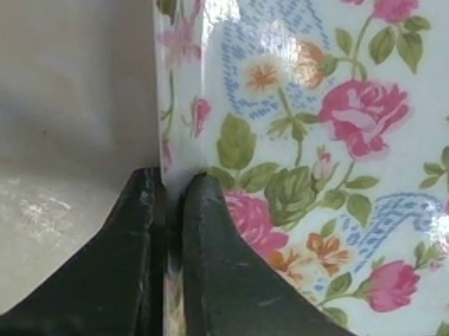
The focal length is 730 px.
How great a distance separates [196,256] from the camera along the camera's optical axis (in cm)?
9.9

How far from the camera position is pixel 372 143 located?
0.510 feet

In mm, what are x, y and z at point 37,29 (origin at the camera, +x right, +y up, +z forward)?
(-33, 25, 126)

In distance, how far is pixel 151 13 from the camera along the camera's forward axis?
0.130 m

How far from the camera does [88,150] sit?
14.1 centimetres

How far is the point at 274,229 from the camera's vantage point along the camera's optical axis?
0.523 feet

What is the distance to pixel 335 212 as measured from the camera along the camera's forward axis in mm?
162

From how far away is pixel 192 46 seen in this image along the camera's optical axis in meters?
0.131

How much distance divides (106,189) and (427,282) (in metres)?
0.084

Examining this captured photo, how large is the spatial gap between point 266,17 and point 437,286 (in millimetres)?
88

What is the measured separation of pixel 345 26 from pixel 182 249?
0.191ft

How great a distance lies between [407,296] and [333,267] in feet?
0.080

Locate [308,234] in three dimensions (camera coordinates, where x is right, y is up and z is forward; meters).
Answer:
(0.018, -0.014, 0.163)

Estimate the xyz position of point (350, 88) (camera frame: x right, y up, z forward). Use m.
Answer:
(0.025, 0.016, 0.146)

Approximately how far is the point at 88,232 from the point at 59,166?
0.057 ft

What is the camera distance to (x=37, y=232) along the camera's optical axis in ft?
0.488

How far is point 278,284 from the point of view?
9.1 cm
